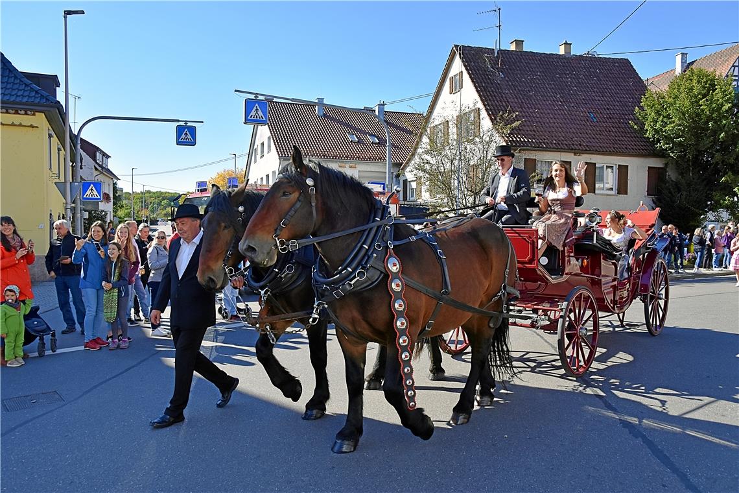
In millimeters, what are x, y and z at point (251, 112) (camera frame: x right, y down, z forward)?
(-3405, -3874, 15328)

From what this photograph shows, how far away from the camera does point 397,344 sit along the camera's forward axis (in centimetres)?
366

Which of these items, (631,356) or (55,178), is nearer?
(631,356)

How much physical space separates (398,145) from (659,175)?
1423 cm

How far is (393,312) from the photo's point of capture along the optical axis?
3678 millimetres

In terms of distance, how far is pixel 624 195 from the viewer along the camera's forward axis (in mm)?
23578

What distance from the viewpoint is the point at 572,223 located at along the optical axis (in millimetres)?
6191

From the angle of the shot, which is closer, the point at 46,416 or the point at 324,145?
the point at 46,416

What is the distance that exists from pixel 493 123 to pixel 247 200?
17.5 m

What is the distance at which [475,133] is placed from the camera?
18.8 meters

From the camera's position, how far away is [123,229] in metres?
8.03

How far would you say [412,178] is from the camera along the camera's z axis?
2728 cm

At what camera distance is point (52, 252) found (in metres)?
8.70

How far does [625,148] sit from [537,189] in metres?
5.13

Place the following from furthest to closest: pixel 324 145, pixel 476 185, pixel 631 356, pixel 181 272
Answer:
pixel 324 145 → pixel 476 185 → pixel 631 356 → pixel 181 272

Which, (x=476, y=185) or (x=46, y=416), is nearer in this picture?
(x=46, y=416)

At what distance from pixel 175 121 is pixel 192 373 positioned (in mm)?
13036

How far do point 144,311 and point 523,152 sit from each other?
54.1 feet

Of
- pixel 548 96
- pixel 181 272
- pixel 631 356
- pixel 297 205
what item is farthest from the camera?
pixel 548 96

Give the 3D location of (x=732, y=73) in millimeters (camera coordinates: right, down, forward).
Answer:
(18308, -8705, 26688)

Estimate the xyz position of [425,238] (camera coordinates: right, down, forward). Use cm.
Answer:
(44, -6, 420)

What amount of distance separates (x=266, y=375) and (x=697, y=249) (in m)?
19.1

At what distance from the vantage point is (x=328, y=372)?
6062 mm
